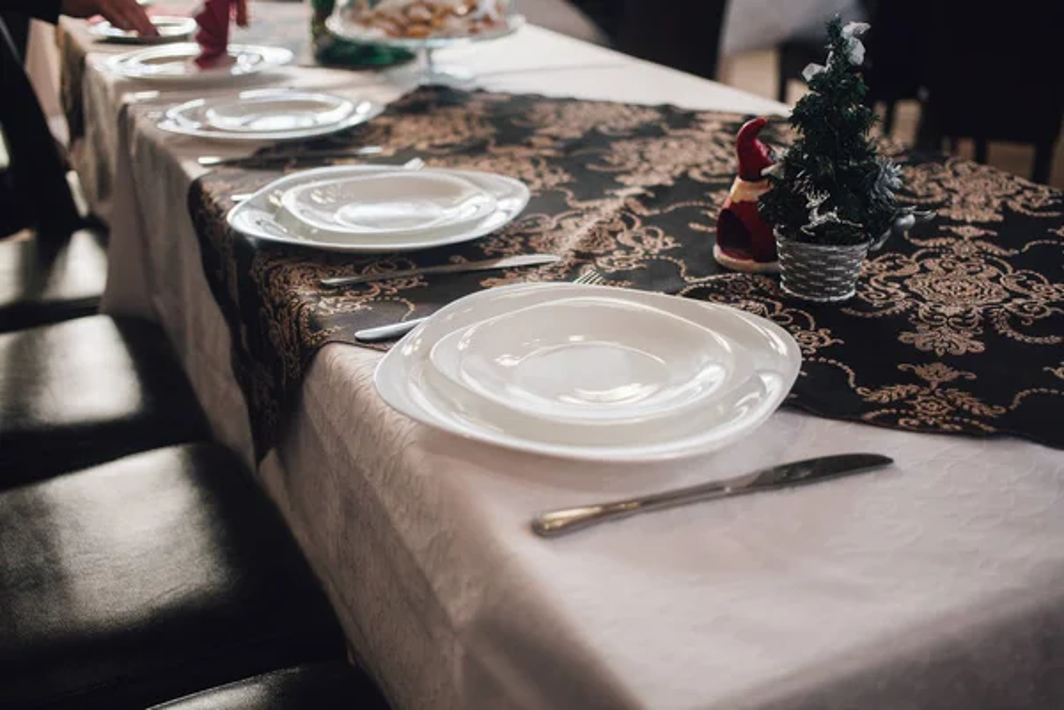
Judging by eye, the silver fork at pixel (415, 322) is 1099 mm from the camera.
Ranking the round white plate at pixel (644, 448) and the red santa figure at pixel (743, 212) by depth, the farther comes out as the red santa figure.
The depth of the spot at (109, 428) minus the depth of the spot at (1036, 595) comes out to 667 mm.
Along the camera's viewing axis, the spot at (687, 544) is 876 mm out.
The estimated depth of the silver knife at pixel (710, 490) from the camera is 911 mm.
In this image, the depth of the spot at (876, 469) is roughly 942 mm.
